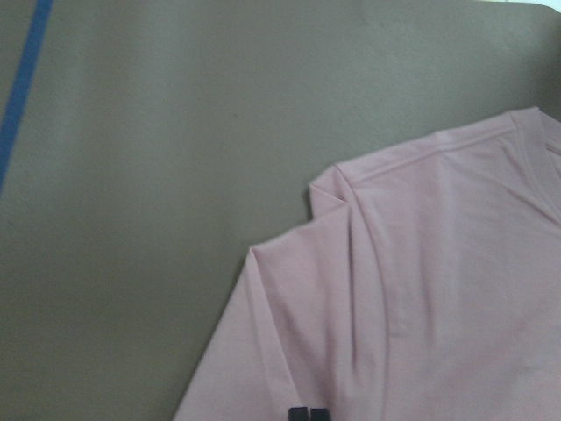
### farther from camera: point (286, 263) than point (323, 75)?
No.

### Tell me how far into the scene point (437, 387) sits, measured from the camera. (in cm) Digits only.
21.8

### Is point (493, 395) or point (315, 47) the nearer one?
point (493, 395)

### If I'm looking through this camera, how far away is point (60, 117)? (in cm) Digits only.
22.8

